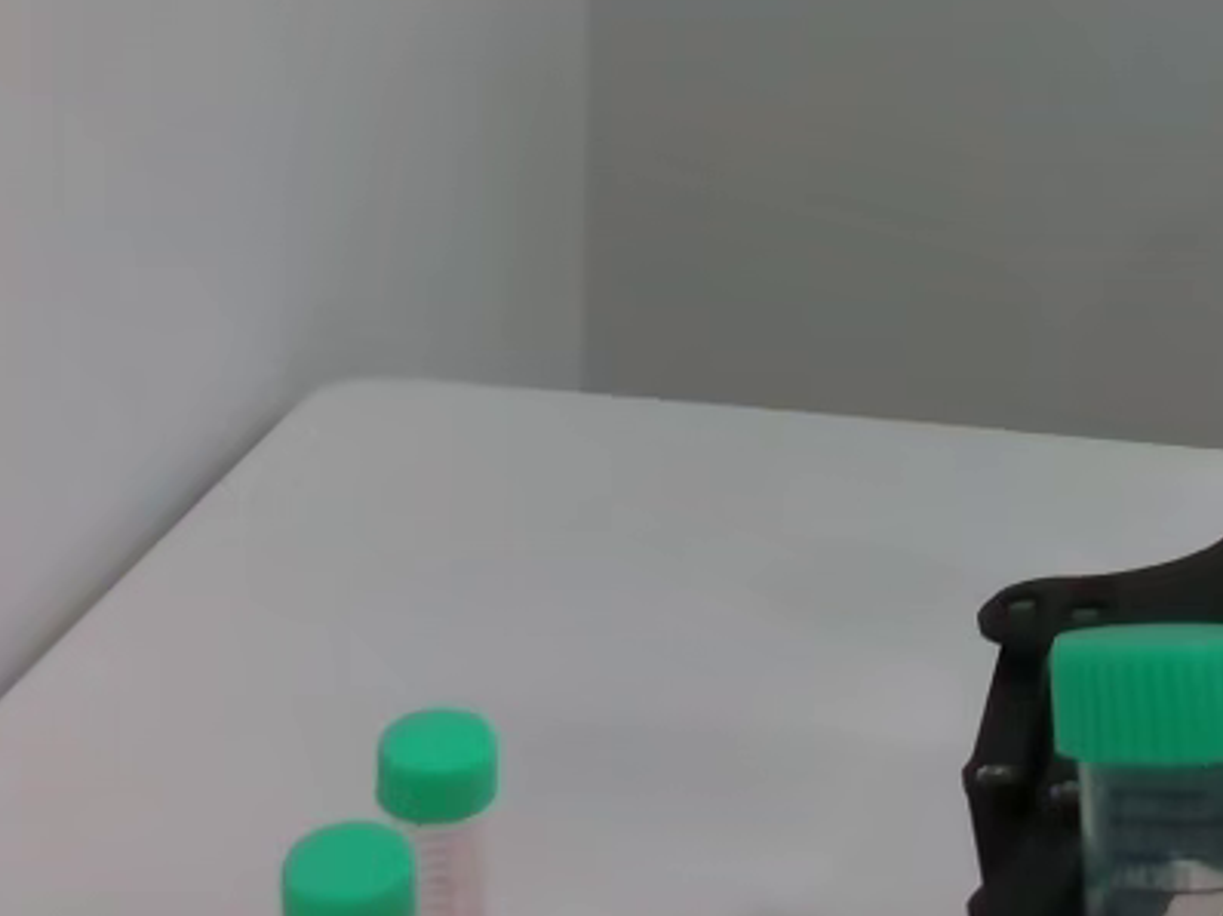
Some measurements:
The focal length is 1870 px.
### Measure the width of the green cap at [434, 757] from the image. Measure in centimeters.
2.1 centimeters.

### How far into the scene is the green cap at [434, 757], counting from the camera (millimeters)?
352 millimeters.

